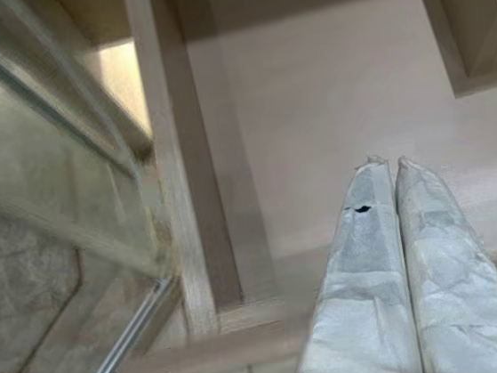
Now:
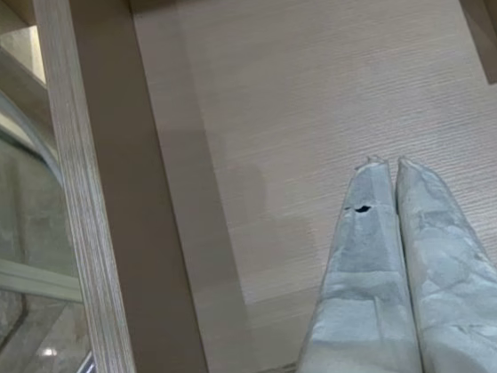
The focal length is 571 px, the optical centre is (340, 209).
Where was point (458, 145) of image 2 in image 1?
[431, 143]
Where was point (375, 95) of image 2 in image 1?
[369, 105]
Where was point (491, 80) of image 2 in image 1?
[457, 95]
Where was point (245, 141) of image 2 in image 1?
[272, 139]
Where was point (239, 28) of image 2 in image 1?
[266, 54]
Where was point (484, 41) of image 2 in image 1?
[452, 64]
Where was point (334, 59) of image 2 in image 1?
[339, 77]
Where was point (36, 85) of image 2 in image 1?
[103, 96]
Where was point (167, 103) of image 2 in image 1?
[213, 110]
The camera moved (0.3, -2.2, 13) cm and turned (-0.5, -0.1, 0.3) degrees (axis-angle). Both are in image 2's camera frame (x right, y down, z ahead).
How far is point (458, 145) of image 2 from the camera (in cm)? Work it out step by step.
Same point in image 1: (431, 143)
Lens distortion: small
With the camera's turn undone = (431, 143) rotated by (0.5, 0.1, -0.3) degrees = (432, 137)
Parallax in x = 432 - 458 = -26 px
Pixels from centre = 432 - 340 = 92 px
Depth = (focal length × move right - pixels from centre × move ahead) / parallax = (571 × 0.3 - 92 × 13) / (-26) = (171.3 - 1196) / (-26) = -1024.7 / (-26) = 39.4 cm
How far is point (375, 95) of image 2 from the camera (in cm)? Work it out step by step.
Same point in image 1: (369, 105)
Lens distortion: small
With the camera's turn undone = (369, 105) rotated by (0.5, 0.1, -0.3) degrees = (369, 100)
Parallax in x = 369 - 375 = -6 px, too small to triangulate
Depth ≈ 40.0 cm
